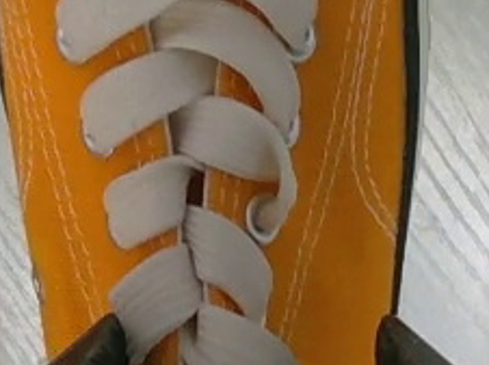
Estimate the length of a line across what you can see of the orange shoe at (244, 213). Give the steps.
Physical span ≈ 7.0 cm
Endpoints: (24, 213), (405, 213)
Span in the image = 405 − 24 = 381 px
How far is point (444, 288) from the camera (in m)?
0.196
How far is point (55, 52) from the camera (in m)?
0.143
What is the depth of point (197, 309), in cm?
13.7
